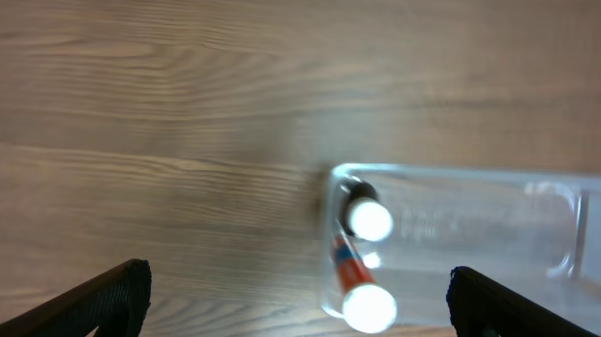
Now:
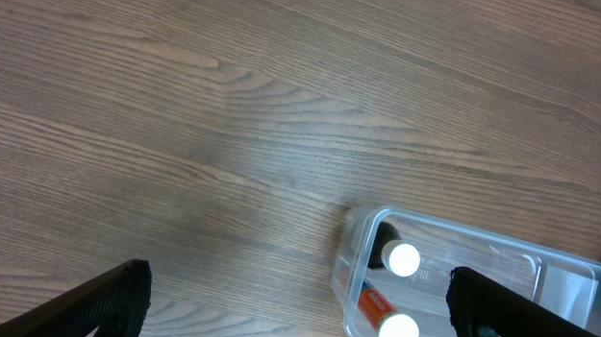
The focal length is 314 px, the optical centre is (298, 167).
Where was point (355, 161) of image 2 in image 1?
[324, 120]
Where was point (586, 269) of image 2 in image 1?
out of view
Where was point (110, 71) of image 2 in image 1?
[51, 83]
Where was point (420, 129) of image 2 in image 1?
[395, 66]
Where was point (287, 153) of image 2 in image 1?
[247, 126]
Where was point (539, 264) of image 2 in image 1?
[579, 196]
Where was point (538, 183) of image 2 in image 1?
[561, 99]
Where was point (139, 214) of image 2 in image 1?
[113, 219]
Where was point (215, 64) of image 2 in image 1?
[150, 50]
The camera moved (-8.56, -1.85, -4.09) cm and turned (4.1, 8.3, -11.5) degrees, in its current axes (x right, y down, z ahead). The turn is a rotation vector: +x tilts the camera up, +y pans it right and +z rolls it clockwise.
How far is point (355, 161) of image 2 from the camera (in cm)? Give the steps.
In image 1: (324, 120)
Lens distortion: small
Without the rotation = (324, 120) rotated by (-4.1, -8.3, 11.5) degrees = (285, 144)
Shift in x = 285 - 355 = -70 px
Pixels from centre = 285 - 298 = -13 px
Depth = (focal length * move right - pixels from centre * move ahead) / shift = (314 * (-8.56) - (-13) * (-4.09)) / (-70) = (-2687.84 - 53.17) / (-70) = -2741.01 / (-70) = 39.2 cm
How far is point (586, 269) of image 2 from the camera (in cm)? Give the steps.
In image 1: out of view, so can't triangulate
Estimated depth ~ 37.8 cm
